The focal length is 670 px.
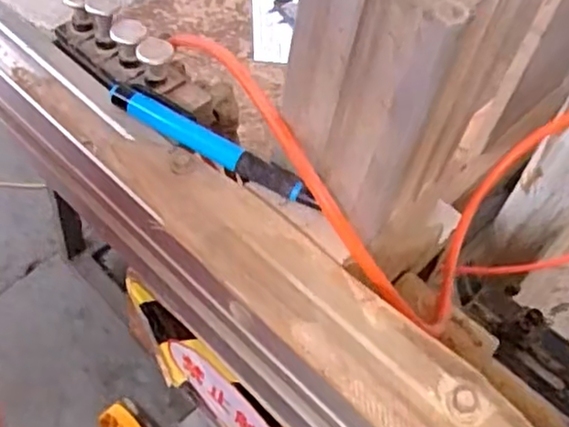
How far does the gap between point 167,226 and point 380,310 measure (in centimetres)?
10.0

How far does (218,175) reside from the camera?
0.312 m

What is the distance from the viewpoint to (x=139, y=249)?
35.1 cm

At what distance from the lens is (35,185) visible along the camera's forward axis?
1.583m

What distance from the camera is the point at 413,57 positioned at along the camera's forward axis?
0.238m

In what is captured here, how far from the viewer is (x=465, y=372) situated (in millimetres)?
277

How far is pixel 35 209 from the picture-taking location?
61.42 inches

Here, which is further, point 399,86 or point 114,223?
point 114,223

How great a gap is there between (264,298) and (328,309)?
0.088ft

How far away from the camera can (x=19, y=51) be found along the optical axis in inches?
13.81

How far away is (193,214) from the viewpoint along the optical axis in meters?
0.301

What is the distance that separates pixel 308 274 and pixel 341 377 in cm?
4.6

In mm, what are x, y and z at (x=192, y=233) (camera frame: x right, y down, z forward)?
(-41, 9, 298)

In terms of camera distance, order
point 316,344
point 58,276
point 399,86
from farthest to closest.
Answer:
point 58,276 > point 316,344 > point 399,86

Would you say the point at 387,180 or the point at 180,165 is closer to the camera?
the point at 387,180

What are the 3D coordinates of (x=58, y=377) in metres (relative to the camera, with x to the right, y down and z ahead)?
(-0.500, 0.360, 1.477)

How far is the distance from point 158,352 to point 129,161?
14.1 cm

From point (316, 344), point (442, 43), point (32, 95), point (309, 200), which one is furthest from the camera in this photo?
point (32, 95)

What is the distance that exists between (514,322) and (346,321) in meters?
0.284

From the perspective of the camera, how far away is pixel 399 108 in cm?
25.6

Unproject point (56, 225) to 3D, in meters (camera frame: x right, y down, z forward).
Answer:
(-0.531, 0.030, 1.524)

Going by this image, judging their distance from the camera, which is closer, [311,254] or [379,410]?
[379,410]

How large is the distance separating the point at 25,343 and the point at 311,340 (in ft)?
4.528
